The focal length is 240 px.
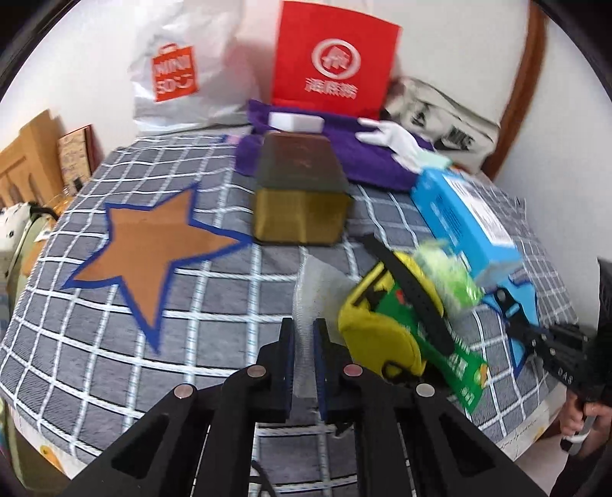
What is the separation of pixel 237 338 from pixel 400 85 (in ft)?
1.838

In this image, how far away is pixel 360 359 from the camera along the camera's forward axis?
0.138 meters

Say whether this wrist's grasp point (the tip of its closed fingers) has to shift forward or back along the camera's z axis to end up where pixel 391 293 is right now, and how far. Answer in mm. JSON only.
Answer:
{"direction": "forward", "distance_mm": 24}

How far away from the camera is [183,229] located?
0.206 metres

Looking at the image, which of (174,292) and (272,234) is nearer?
(174,292)

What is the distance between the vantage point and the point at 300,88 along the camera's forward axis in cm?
35.9

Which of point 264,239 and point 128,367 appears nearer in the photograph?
point 128,367

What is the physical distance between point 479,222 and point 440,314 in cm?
13.4

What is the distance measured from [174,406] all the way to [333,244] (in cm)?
18.9

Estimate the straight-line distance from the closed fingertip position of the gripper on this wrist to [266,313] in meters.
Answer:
0.045

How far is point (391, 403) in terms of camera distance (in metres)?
0.060

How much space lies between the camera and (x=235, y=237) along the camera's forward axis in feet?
0.686

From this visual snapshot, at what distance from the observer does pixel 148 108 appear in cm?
28.6

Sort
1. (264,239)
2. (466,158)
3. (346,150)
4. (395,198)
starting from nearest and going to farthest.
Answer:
(264,239) → (395,198) → (346,150) → (466,158)

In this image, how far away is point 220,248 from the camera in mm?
199

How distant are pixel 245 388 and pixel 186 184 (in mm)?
260

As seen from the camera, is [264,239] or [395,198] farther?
[395,198]

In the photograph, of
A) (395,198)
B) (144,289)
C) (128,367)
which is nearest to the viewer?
(128,367)

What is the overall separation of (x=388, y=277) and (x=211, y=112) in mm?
388

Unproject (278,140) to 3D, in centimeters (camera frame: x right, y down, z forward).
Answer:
(-2.4, -13.0, 21.8)

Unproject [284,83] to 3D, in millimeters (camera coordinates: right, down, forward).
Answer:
(-35, -350, 350)

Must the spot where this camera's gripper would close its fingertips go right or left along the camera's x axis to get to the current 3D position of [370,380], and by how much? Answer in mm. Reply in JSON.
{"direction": "right", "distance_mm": 24}

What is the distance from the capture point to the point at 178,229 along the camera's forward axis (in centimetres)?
20.4

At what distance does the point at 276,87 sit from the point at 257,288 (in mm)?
405

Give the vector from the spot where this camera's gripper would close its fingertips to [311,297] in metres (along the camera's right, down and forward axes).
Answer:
(0.005, -0.016, 0.008)

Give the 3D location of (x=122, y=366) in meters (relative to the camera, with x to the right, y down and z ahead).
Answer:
(-0.130, 0.073, 0.121)

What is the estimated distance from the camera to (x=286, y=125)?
0.318 metres
